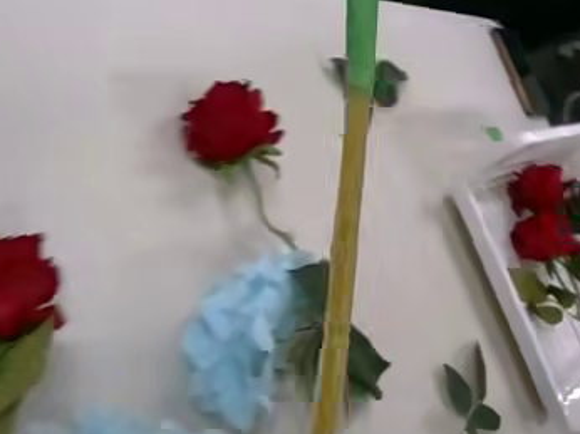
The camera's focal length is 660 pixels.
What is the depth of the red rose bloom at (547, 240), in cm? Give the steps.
Actual size ≈ 6.1 cm
Edge pixels: (540, 214), (552, 259)
Size in pixels = √((552 - 540)² + (259 - 214)²) = 47 px
Depth = focal length · actual size / size in pixels = 660 · 6.1 / 47 = 85.7 cm
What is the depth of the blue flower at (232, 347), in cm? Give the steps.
Actual size ≈ 12.3 cm
Edge pixels: (212, 414), (259, 261)
Size in pixels = √((259 - 212)² + (414 - 261)²) = 160 px
Depth = focal length · actual size / size in pixels = 660 · 12.3 / 160 = 50.7 cm
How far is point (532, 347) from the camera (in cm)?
77.2
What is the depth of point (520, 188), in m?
0.89
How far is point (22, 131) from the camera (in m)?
0.48
